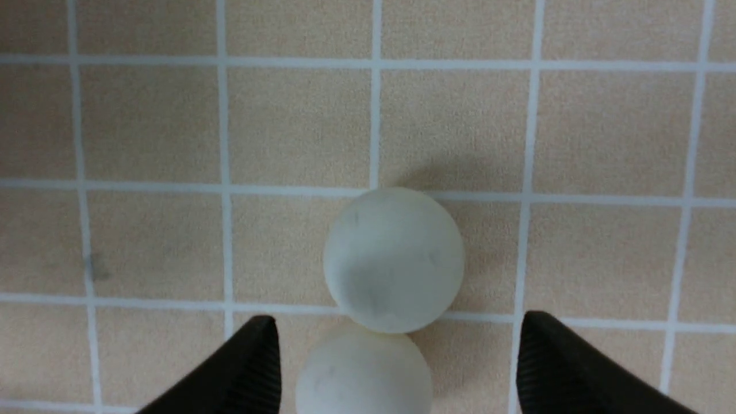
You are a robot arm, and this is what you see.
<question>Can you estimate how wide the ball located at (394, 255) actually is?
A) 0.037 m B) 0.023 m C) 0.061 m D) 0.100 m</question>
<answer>A</answer>
